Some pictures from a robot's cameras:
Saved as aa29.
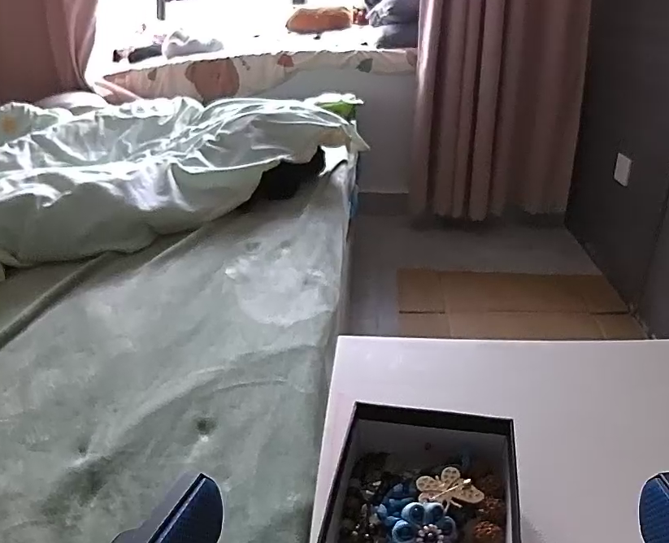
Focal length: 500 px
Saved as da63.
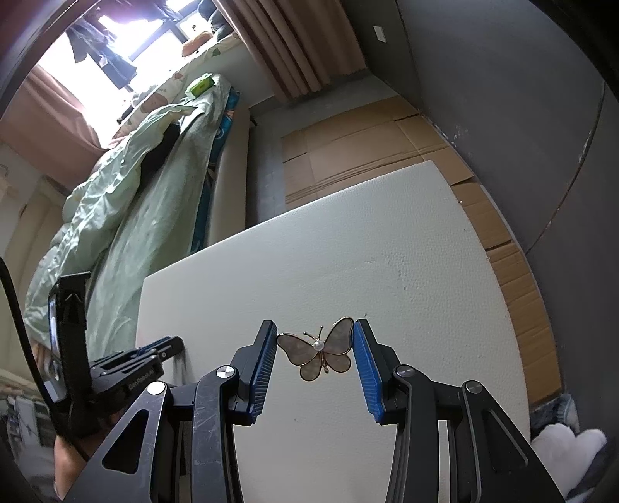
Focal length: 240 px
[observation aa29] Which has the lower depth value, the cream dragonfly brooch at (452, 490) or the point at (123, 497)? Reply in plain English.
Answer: I'd say the cream dragonfly brooch at (452, 490).
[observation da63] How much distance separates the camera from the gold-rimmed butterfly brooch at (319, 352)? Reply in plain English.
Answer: Estimated at 11.7 centimetres.
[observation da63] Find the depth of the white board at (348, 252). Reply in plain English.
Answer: 19.7 centimetres, roughly.
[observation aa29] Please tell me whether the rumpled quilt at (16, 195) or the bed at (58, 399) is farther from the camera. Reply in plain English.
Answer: the rumpled quilt
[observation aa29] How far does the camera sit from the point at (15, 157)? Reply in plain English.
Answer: Around 96.1 centimetres.
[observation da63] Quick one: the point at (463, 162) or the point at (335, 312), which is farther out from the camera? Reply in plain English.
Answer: The more distant is the point at (463, 162).
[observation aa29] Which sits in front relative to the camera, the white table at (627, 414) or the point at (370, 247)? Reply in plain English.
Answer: The white table at (627, 414) is nearer the lens.
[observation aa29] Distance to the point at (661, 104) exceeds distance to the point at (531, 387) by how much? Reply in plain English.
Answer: Something like 67.1 centimetres.
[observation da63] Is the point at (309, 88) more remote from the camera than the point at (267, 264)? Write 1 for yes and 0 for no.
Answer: 1
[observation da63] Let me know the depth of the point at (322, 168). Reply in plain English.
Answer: Its depth is about 89.8 centimetres.
